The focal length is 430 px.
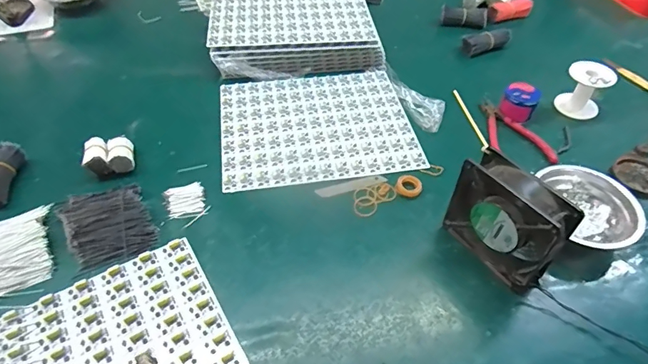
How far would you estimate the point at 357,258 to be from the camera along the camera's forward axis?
1.706ft

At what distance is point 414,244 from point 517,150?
0.24 m

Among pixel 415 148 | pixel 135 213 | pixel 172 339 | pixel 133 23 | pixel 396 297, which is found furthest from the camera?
pixel 133 23

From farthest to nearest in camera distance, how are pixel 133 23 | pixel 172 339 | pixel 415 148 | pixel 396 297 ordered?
pixel 133 23, pixel 415 148, pixel 396 297, pixel 172 339

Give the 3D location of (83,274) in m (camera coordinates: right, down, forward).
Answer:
(-0.276, 0.106, 0.495)

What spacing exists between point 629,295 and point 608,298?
0.03 metres

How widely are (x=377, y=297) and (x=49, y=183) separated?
46.9 cm

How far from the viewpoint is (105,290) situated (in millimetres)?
476

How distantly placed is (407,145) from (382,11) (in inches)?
16.21

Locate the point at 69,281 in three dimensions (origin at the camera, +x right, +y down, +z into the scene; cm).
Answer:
(-28.8, 11.3, 48.8)

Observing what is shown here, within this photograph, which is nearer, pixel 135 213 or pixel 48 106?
pixel 135 213

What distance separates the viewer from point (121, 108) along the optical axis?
697 mm

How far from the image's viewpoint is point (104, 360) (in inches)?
16.72

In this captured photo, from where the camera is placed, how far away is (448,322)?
0.46m

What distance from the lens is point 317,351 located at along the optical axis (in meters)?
0.44

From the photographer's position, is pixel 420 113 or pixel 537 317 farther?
pixel 420 113

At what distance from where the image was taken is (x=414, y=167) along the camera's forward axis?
2.018 ft

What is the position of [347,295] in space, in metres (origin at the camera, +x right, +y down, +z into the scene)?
(0.026, 0.127, 0.484)

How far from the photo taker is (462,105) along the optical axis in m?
0.70

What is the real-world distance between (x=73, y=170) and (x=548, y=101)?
0.75m

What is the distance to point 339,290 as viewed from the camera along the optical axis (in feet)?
1.60

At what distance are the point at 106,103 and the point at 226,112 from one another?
198mm

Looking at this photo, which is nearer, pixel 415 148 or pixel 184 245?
pixel 184 245
